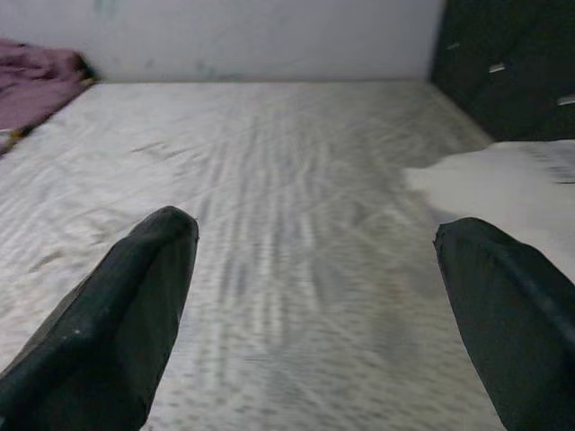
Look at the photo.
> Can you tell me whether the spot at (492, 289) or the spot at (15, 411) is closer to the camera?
the spot at (15, 411)
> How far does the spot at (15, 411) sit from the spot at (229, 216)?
26.8 in
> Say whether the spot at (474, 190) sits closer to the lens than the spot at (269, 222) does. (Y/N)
Y
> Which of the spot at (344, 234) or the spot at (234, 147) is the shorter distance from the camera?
the spot at (344, 234)
